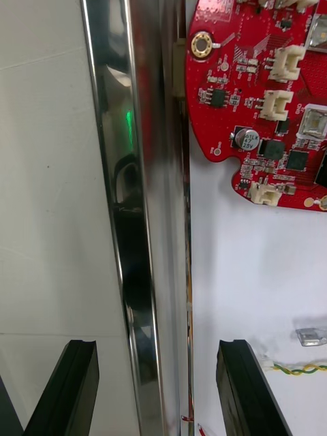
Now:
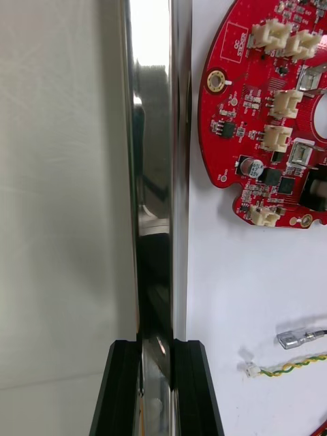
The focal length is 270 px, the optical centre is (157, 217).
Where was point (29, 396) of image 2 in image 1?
out of view
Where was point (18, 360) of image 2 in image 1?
out of view
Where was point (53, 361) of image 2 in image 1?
out of view
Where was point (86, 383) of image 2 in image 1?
out of view
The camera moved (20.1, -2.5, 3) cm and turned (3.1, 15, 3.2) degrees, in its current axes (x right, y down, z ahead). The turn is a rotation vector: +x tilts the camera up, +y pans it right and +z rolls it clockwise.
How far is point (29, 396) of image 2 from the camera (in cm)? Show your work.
Match in image 1: out of view, so can't triangulate
Estimated depth ≈ 12.6 cm
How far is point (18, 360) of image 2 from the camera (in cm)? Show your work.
Match in image 1: out of view, so can't triangulate
Estimated depth ≈ 11.9 cm
